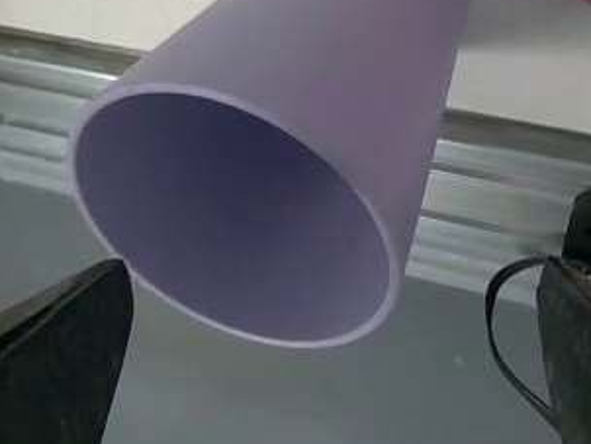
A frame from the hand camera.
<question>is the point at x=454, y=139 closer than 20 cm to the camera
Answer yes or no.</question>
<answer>no</answer>
